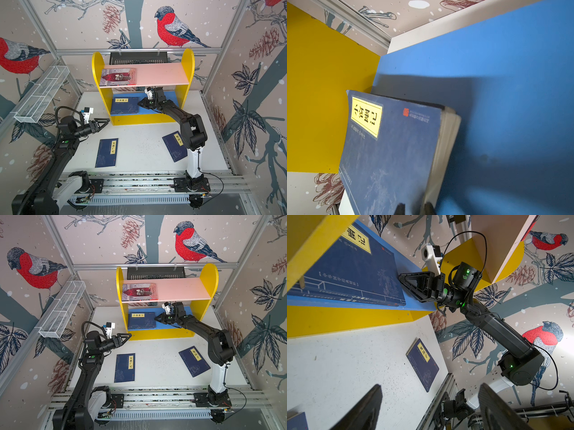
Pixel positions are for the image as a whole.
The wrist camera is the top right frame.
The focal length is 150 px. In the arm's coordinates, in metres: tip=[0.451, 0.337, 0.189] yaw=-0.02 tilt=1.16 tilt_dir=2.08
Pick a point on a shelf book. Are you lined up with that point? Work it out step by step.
Shelf book: at (391, 154)
Going straight down, the gripper lands at: (417, 209)
Gap right in the image ≈ -0.029 m
Gap up in the image ≈ 0.039 m
Image right, in the arm's axes = (cos(yaw), sin(yaw)) = (cos(-0.02), sin(-0.02)) = (1.000, -0.020)
Image up, in the arm's axes = (-sin(yaw), cos(yaw)) = (0.020, 1.000)
Move = gap right * image right + gap up * image up = -0.029 * (1.000, -0.020) + 0.039 * (0.020, 1.000) = (-0.028, 0.040) m
Target = tip + move = (0.451, 0.337) + (-0.028, 0.040) = (0.423, 0.377) m
Distance to move = sqrt((-0.028)^2 + 0.040^2) = 0.049 m
Lined up (within 0.02 m)? 0.049 >= 0.02, so no
